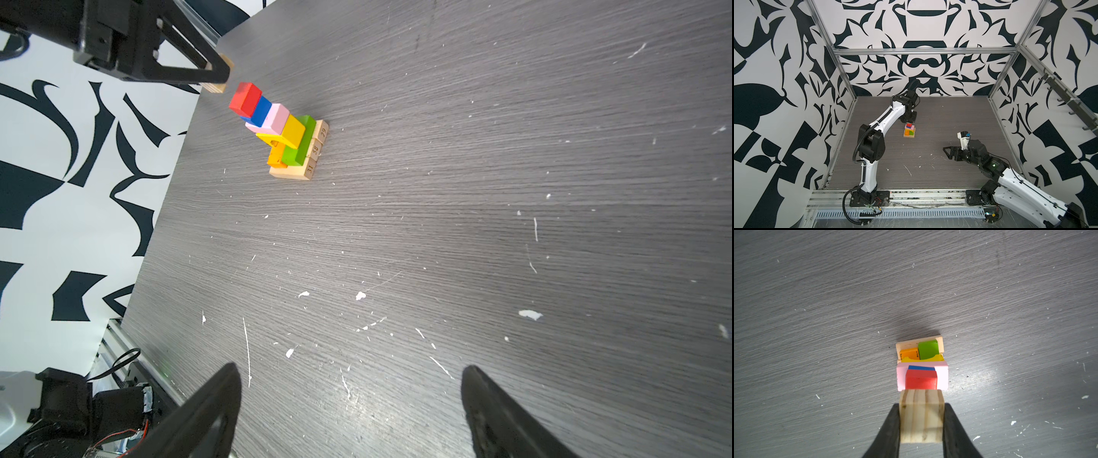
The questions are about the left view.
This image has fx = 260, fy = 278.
Depth-wise, along the approach, the tower @ (285, 135) lies in front of the fingers by 25.9 cm.
For alignment with the tower @ (285, 135), the direction of travel is left.
